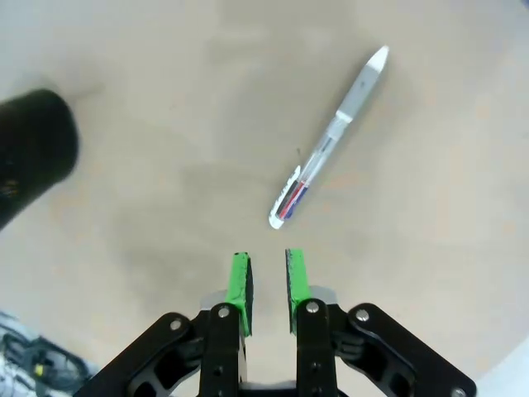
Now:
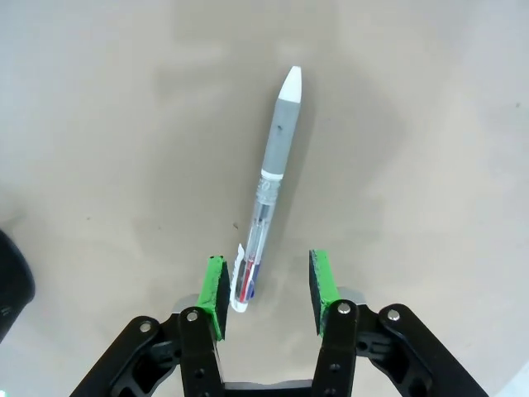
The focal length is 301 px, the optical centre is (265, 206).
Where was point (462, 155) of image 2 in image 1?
[477, 154]
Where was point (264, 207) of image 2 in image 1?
[330, 140]
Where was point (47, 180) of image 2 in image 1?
[143, 64]
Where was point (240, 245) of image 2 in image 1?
[298, 166]
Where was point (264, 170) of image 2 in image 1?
[339, 111]
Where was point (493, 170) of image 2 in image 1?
[496, 176]
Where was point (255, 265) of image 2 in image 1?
[304, 188]
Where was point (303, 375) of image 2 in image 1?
hidden
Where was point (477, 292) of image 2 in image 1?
[458, 280]
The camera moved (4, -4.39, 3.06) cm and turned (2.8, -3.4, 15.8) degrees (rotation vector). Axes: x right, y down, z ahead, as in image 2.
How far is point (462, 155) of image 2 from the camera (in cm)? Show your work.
Same point in image 1: (477, 154)
Lens distortion: too large to triangulate
Depth by eye ≈ 15.0 cm
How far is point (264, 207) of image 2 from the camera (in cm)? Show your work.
Same point in image 1: (330, 140)
Lens distortion: small
Corrected for the turn = (330, 140) rotated by (-2.8, 3.4, -15.8) degrees = (329, 137)
Parallax in y = 137 - 207 = -70 px
Pixels from centre = 137 - 206 = -69 px
Depth = (focal length × move down - pixels from centre × move ahead) / parallax = (301 × (-4.39) - (-69) × 3.06) / (-70) = (-1321.39 - (-211.14)) / (-70) = -1110.25 / (-70) = 15.9 cm
